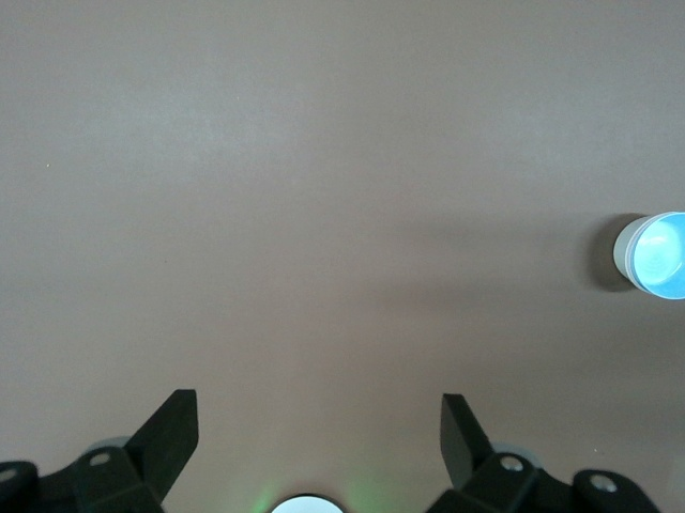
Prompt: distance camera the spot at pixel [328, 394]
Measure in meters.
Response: 0.657 meters

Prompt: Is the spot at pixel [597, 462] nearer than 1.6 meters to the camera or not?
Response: Yes

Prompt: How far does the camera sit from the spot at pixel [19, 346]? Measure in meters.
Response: 0.631 meters

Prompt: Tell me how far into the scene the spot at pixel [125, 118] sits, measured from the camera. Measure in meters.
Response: 0.568 meters

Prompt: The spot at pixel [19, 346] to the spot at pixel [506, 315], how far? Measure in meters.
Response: 0.750 meters

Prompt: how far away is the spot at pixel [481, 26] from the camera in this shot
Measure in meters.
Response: 0.553 meters

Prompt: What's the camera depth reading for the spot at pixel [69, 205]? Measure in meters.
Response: 0.590 meters

